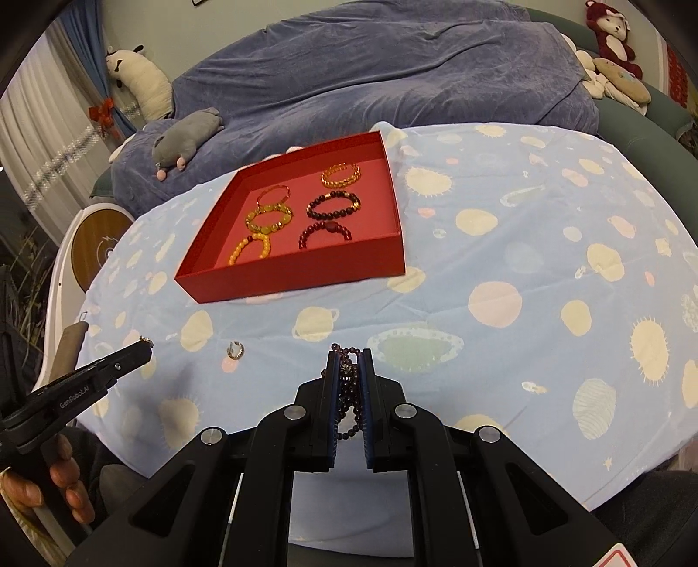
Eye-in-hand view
Q: I'd like the distance from the camera to the spot at (339,171). A rough figure will do.
A: 38 cm.
Q: What is the true 3D distance from the spot at (339,171) to the spot at (538,358)? A rough figure will do.
A: 36 cm.
Q: Using depth, how far is the spot at (244,385) from the spot at (508,359)? A rough figure will do.
A: 22 cm.
Q: Depth to the spot at (430,362), please. A rough figure will do.
A: 19 cm.
